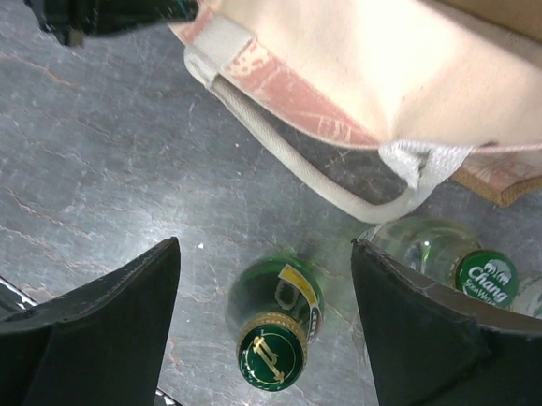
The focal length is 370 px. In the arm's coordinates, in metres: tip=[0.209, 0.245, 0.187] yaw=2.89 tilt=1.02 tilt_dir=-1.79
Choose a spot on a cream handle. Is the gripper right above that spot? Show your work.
Cream handle: at (298, 162)
Spot straight below the gripper: (274, 255)
Gap right in the picture ≈ 0.020 m
Gap up in the picture ≈ 0.078 m
Picture right, in the arm's axes = (cos(yaw), sin(yaw)) = (cos(2.89), sin(2.89)) = (-0.969, 0.249)
Picture up, in the arm's axes = (-sin(yaw), cos(yaw)) = (-0.249, -0.969)
Move = gap right · picture right + gap up · picture up = 0.020 · (-0.969, 0.249) + 0.078 · (-0.249, -0.969) = (-0.039, -0.071) m
Goal = tip + move = (0.209, 0.245) + (-0.039, -0.071) = (0.170, 0.174) m
Distance to move = √((-0.039)² + (-0.071)²) = 0.081 m
Lined up (within 0.02 m)? 0.081 ≥ 0.02, so no
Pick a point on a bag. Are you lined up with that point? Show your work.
Bag: at (392, 59)
Spot straight below the gripper: (274, 255)
Gap right in the picture ≈ 0.063 m
Gap up in the picture ≈ 0.097 m
Picture right, in the arm's axes = (cos(yaw), sin(yaw)) = (cos(2.89), sin(2.89)) = (-0.969, 0.249)
Picture up, in the arm's axes = (-sin(yaw), cos(yaw)) = (-0.249, -0.969)
Move = gap right · picture right + gap up · picture up = 0.063 · (-0.969, 0.249) + 0.097 · (-0.249, -0.969) = (-0.085, -0.078) m
Goal = tip + move = (0.209, 0.245) + (-0.085, -0.078) = (0.124, 0.167) m
Distance to move = √((-0.085)² + (-0.078)²) = 0.115 m
Lined up (within 0.02 m)? 0.115 ≥ 0.02, so no
